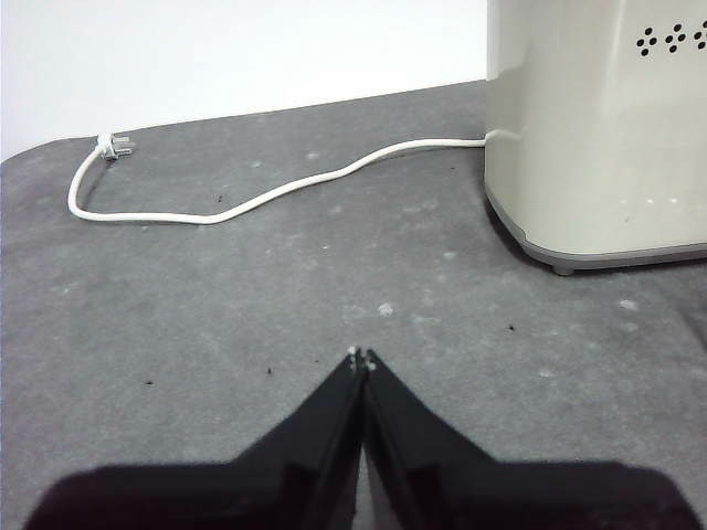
[request] Estimate how far from the lens the spot at (467, 120) is. Report lengths in metres.
[reply] Maybe 0.595 meters.
[request] From the viewpoint of this shot, is the spot at (296, 299) under 0.2 meters away? Answer yes or no.
[reply] no
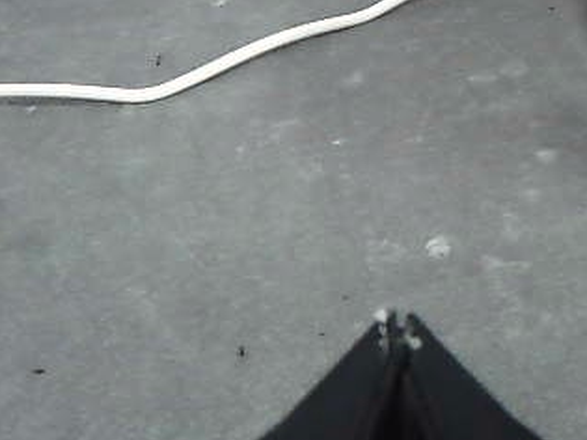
[request] Estimate how far from the lens the spot at (133, 110) is. Report lengths in metres.
[reply] Maybe 0.461 meters.
[request] From the viewpoint of this shot, is the spot at (584, 232) under 0.17 meters away? Answer yes or no.
[reply] no
